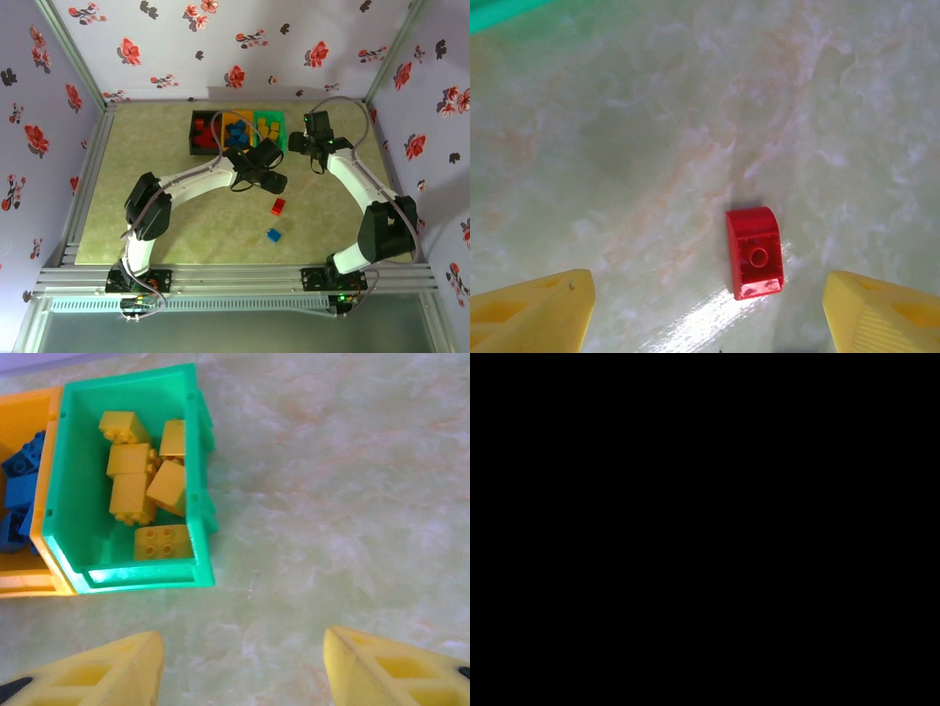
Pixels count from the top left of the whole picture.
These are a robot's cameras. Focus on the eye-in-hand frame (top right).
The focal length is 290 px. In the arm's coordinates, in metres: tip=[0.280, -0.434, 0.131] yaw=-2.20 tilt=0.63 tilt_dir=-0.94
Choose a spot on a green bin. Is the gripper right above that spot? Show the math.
Green bin: at (499, 12)
Spot straight below the gripper: (674, 230)
Offset right in the picture ≈ -0.103 m
Offset up in the picture ≈ 0.124 m
Picture right, in the arm's axes = (cos(yaw), sin(yaw)) = (cos(-2.20), sin(-2.20)) = (-0.589, -0.808)
Picture up, in the arm's axes = (-sin(yaw), cos(yaw)) = (0.808, -0.589)
Move = offset right * picture right + offset up * picture up = -0.103 * (-0.589, -0.808) + 0.124 * (0.808, -0.589) = (0.161, 0.010) m
Target = tip + move = (0.280, -0.434) + (0.161, 0.010) = (0.441, -0.424) m
Distance to move = sqrt(0.161^2 + 0.010^2) = 0.161 m
Lined up (within 0.02 m)? 0.161 >= 0.02, so no
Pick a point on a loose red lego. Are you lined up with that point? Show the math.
Loose red lego: at (755, 252)
Spot straight below the gripper: (674, 230)
Offset right in the picture ≈ 0.054 m
Offset up in the picture ≈ -0.013 m
Picture right, in the arm's axes = (cos(yaw), sin(yaw)) = (cos(-2.20), sin(-2.20)) = (-0.589, -0.808)
Picture up, in the arm's axes = (-sin(yaw), cos(yaw)) = (0.808, -0.589)
Move = offset right * picture right + offset up * picture up = 0.054 * (-0.589, -0.808) + (-0.013) * (0.808, -0.589) = (-0.042, -0.036) m
Target = tip + move = (0.280, -0.434) + (-0.042, -0.036) = (0.238, -0.470) m
Distance to move = sqrt((-0.042)^2 + (-0.036)^2) = 0.055 m
Lined up (within 0.02 m)? 0.055 >= 0.02, so no
